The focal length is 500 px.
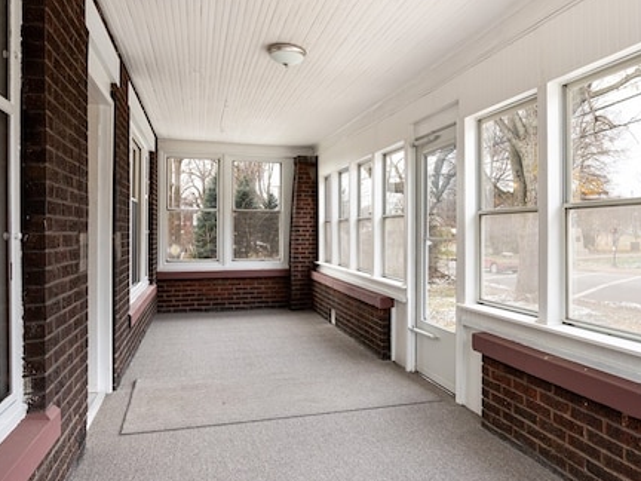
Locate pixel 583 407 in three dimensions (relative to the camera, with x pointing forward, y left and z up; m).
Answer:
(2.50, -1.38, -0.88)

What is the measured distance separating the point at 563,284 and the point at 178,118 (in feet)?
17.9

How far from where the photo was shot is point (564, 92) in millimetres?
2801

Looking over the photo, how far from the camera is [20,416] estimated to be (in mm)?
2272

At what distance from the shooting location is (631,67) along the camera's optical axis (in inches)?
93.6

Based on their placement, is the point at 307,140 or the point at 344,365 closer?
the point at 344,365

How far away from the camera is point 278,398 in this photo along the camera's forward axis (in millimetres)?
4107

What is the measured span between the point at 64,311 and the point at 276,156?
6354 millimetres

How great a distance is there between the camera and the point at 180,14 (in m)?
3.47

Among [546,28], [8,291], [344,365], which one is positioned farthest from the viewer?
[344,365]

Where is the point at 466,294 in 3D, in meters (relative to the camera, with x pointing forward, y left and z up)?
(3.80, -1.14, -0.42)

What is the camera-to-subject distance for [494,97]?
3.31 m

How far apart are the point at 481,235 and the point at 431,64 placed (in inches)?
61.1

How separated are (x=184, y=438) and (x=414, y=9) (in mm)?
3159

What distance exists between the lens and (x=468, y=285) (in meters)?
3.78

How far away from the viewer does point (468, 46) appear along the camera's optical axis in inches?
144

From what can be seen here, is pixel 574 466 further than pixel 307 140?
No

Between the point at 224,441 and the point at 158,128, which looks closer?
the point at 224,441

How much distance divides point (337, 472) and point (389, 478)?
30 cm

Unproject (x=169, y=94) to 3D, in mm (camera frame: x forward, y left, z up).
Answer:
(5592, 1607, 1584)

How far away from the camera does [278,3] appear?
3226mm

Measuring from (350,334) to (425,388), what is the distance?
2148 millimetres

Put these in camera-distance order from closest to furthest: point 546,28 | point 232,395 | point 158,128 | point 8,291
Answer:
point 8,291 < point 546,28 < point 232,395 < point 158,128
